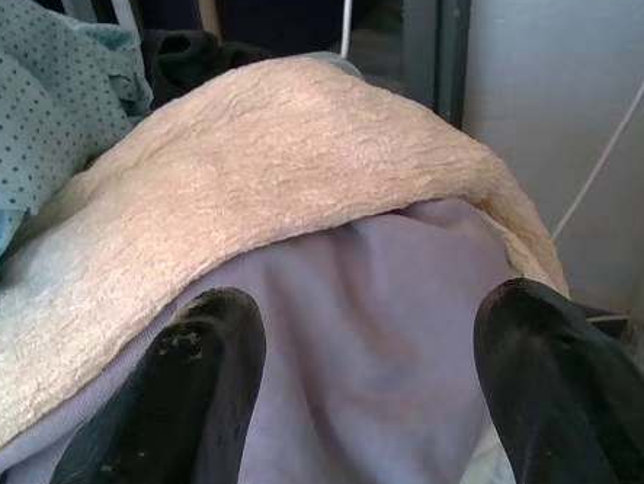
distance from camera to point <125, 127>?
Approximately 29.3 cm
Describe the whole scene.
A heap of fabric fills most of the view, with a fuzzy cream cloth draped over a smooth lilac one and a light blue dotted cloth at the left. Two dark, worn gripper fingers reach in from the bottom edge. Behind the heap are a dark upright frame and a plain grey surface, with thin pale cords hanging nearby.
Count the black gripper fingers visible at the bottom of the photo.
Two gripper fingers.
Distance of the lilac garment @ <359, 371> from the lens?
Approximately 18.2 cm
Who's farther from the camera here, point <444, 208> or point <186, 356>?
Point <444, 208>
